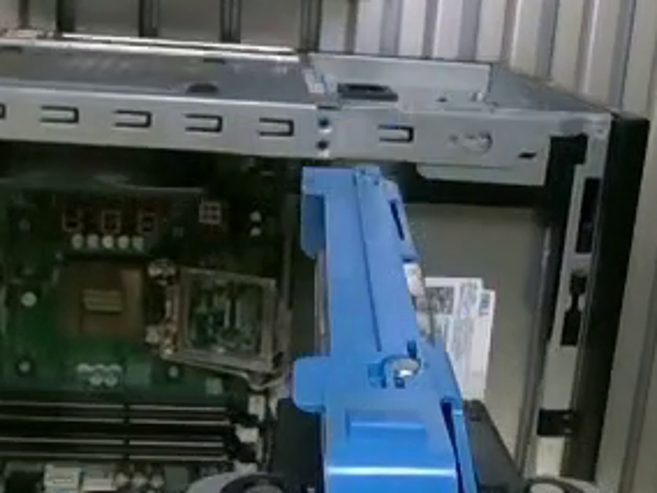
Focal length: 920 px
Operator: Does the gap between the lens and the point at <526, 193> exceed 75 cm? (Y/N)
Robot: N
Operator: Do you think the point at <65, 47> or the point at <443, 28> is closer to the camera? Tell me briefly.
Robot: Should be the point at <65, 47>.
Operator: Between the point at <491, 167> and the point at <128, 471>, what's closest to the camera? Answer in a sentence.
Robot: The point at <491, 167> sits closer.
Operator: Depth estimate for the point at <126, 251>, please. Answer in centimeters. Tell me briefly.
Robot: Maybe 45.2 cm.
